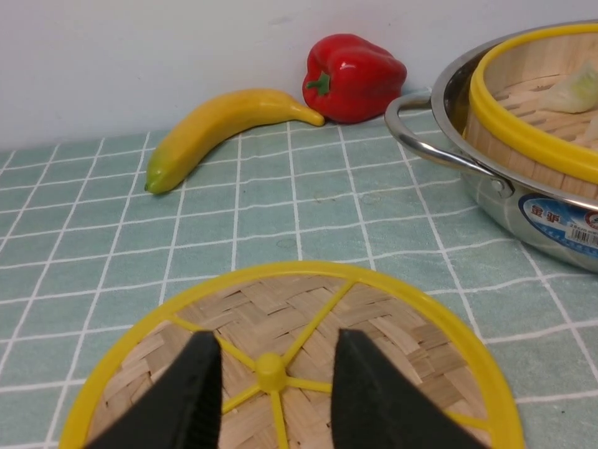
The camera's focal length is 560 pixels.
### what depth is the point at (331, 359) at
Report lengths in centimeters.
Depth: 27.6 cm.

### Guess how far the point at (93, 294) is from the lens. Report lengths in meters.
Roughly 0.340 m.

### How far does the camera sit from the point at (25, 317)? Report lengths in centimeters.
Close to 32.9 cm.

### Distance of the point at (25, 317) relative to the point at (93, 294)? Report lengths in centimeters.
About 4.1 cm, straight-line.

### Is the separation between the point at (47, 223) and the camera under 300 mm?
nope

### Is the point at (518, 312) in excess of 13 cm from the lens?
yep

